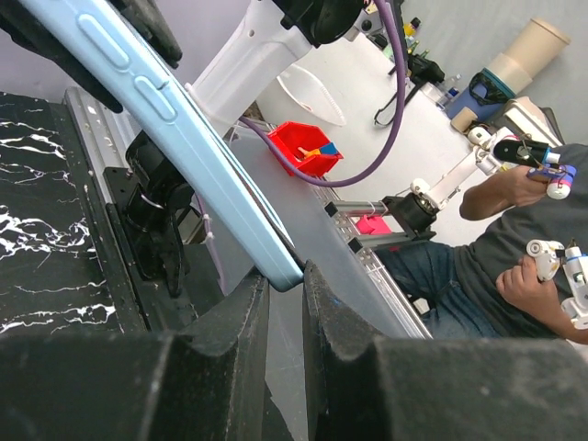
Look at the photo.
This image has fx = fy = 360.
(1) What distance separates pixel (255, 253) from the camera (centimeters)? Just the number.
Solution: 12.3
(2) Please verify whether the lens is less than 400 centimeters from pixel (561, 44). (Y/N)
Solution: Y
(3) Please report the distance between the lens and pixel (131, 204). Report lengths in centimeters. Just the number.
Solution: 48.5
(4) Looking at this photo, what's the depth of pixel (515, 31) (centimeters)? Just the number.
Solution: 203.5
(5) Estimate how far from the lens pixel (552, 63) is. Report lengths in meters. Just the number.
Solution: 1.938
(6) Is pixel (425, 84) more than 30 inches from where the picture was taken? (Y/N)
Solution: Y
